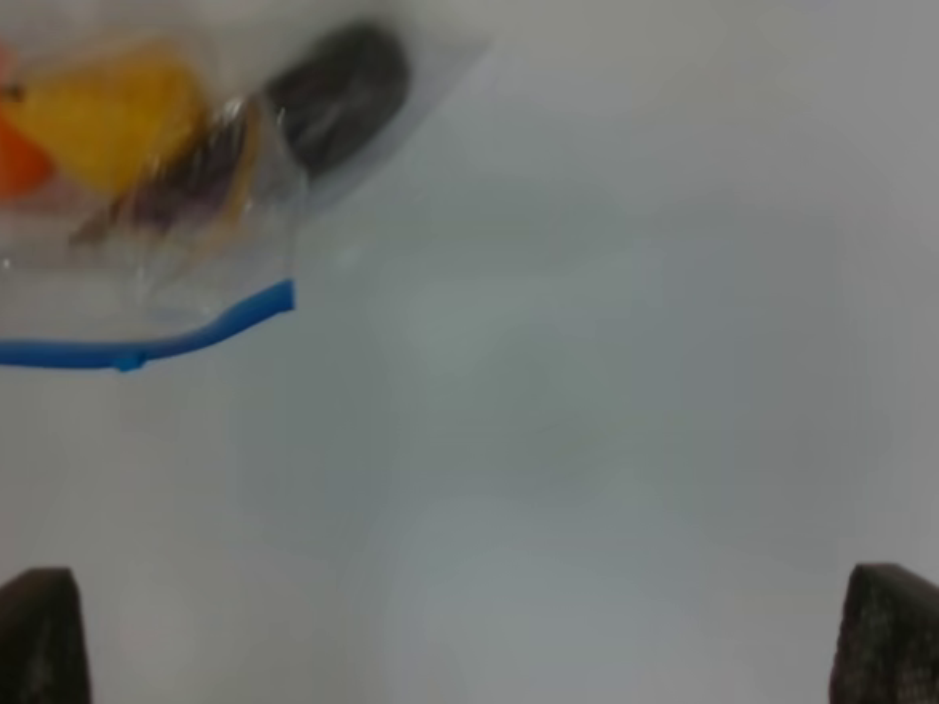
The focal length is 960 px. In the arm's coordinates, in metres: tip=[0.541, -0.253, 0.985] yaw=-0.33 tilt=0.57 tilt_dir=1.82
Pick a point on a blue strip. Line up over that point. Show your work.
Blue strip: at (127, 356)
Spot straight below the gripper: (659, 525)
Gap right in the image ≈ -0.233 m
Gap up in the image ≈ 0.071 m
Image right, in the arm's axes = (cos(yaw), sin(yaw)) = (cos(-0.33), sin(-0.33)) = (0.946, -0.324)
Image up, in the arm's axes = (-sin(yaw), cos(yaw)) = (0.324, 0.946)
Move = gap right × image right + gap up × image up = -0.233 × (0.946, -0.324) + 0.071 × (0.324, 0.946) = (-0.197, 0.143) m
Goal = tip + move = (0.541, -0.253) + (-0.197, 0.143) = (0.344, -0.110) m
Length of the move = √((-0.197)² + 0.143²) = 0.243 m
Lined up before the move (within 0.02 m)? 0.243 ≥ 0.02, so no
